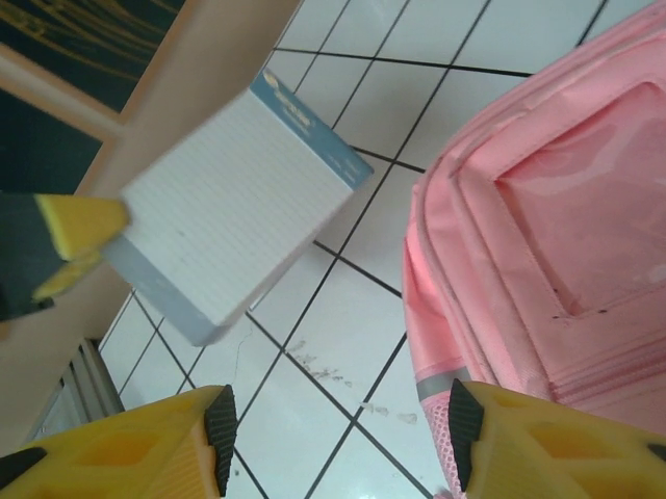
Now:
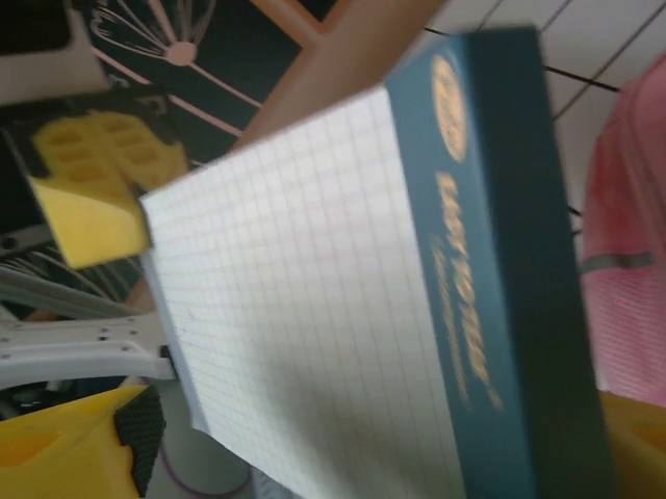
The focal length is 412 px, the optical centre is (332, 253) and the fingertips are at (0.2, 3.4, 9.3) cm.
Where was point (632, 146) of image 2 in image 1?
[430, 254]
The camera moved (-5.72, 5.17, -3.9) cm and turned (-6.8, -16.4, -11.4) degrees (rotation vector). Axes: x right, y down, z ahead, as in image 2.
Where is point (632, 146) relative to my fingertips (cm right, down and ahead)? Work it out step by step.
In image 1: (430, 254)
Lens distortion: small
Without the rotation = (430, 254) rotated by (6.8, 16.4, 11.4) degrees = (570, 237)
Disparity in y = 237 − 146 = 91 px
Pixels from centre = 237 − 253 = -16 px
Depth = (focal length × move down − pixels from centre × move ahead) / disparity = (412 × 5.17 − (-16) × (-3.9)) / 91 = (2130.04 − 62.4) / 91 = 2067.64 / 91 = 22.7 cm
Right of the camera ≈ 16.7 cm
Down from the camera ≈ -6.0 cm
Offset = (right, down, depth) − fingertips = (16.7, -6.0, 22.7) − (0.2, 3.4, 9.3) = (16.5, -9.4, 13.4) cm
Between the fingers? no
